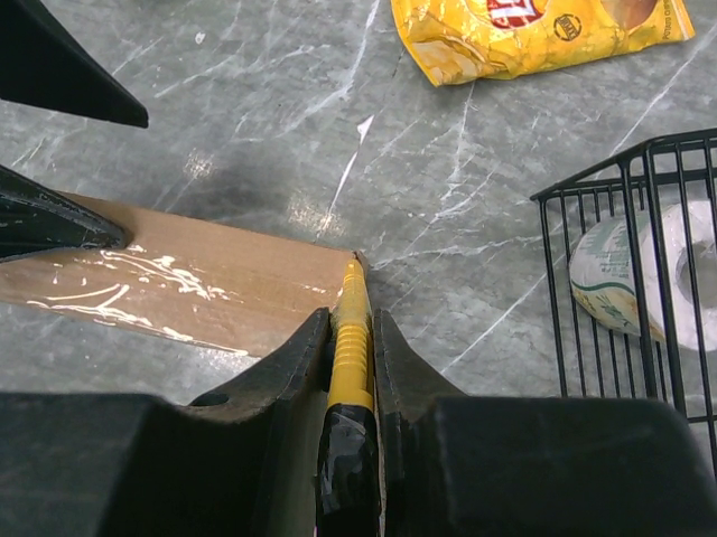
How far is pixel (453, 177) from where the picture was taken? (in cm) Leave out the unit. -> 40.3
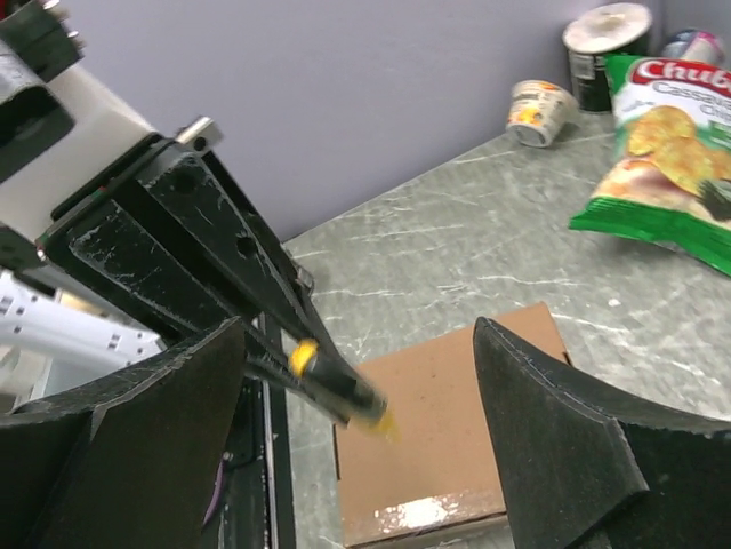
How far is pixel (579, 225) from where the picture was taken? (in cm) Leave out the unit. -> 48.8
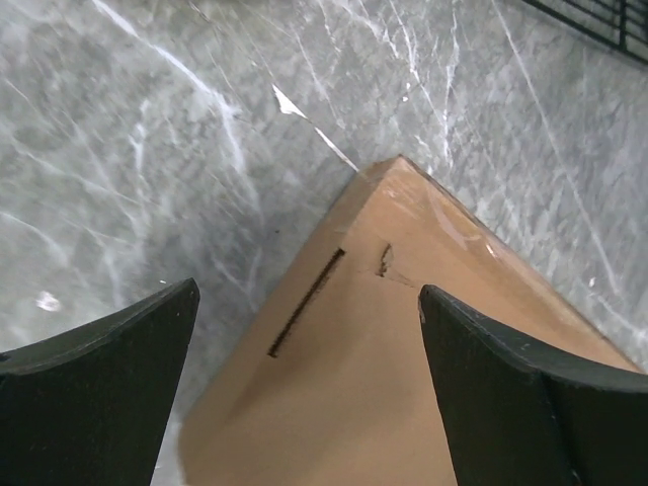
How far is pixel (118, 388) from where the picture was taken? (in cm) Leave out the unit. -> 9.4
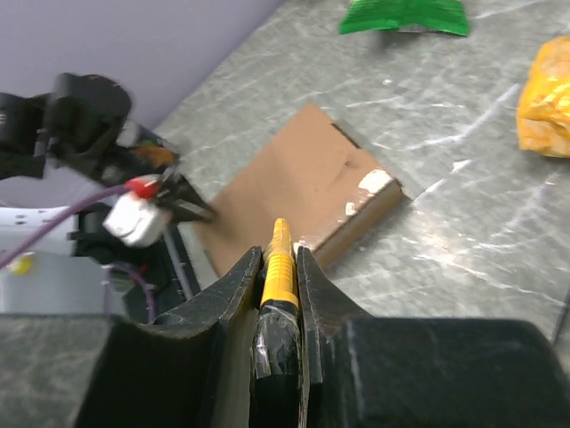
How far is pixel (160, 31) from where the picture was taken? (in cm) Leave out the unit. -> 67.0
